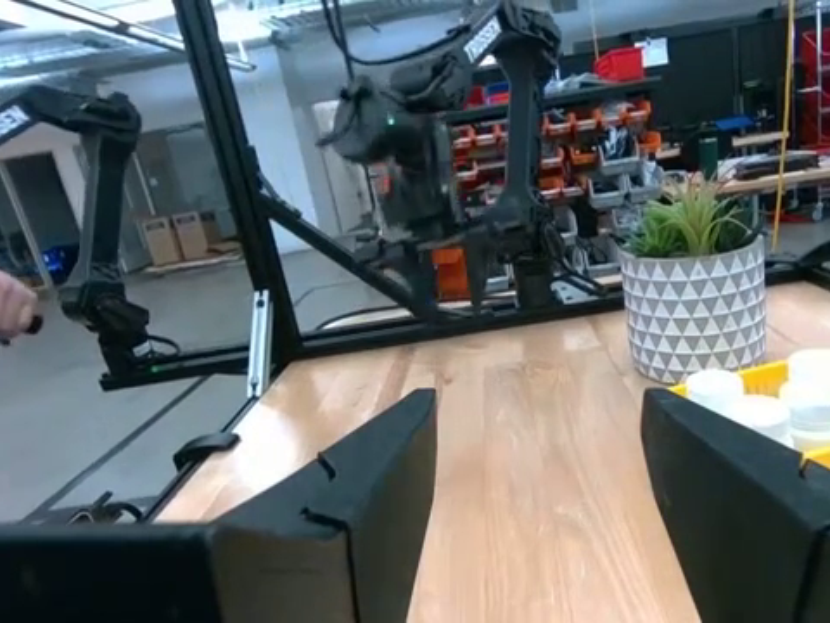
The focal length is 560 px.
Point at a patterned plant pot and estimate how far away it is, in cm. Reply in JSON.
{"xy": [694, 296], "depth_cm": 49.8}
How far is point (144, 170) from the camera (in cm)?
478.4
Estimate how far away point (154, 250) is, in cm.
491.3
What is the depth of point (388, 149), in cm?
52.3
